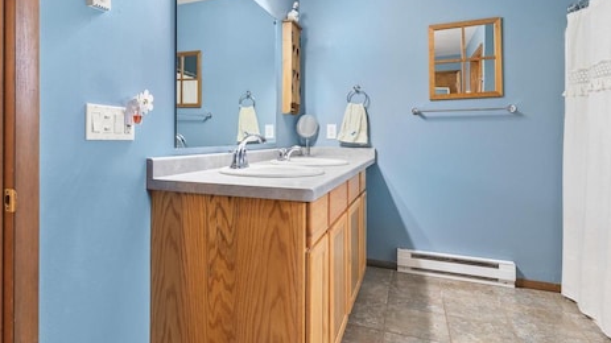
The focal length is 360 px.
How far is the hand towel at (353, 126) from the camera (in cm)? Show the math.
Endpoints: (353, 102), (353, 145)
Real size ≈ 33.0 cm
Size in pixels = 145 − 102 = 43 px
Distance = focal length × real size / size in pixels = 360 × 33.0 / 43 = 276.3 cm
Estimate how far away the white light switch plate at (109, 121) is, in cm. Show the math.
Endpoints: (85, 126), (134, 126)
Real size ≈ 15.4 cm
Size in pixels = 134 − 85 = 49 px
Distance = focal length × real size / size in pixels = 360 × 15.4 / 49 = 113.1 cm
